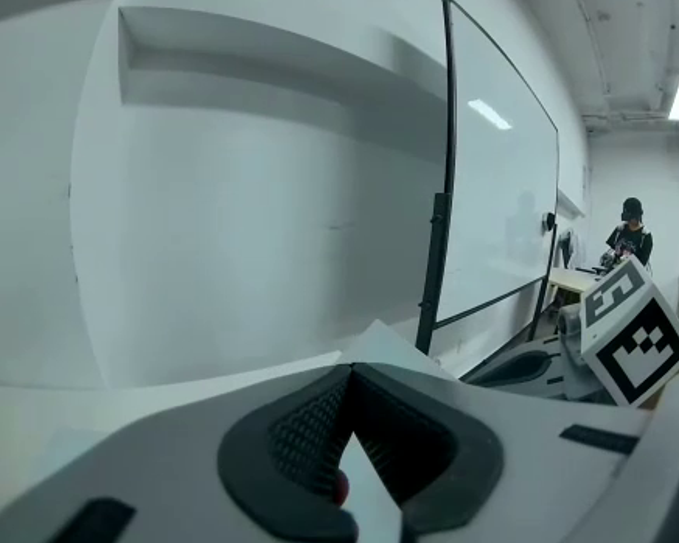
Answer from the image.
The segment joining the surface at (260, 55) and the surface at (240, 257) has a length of 52.3 cm.
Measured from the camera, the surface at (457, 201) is 50.3 cm away.
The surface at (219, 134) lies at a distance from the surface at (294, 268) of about 40.3 cm.
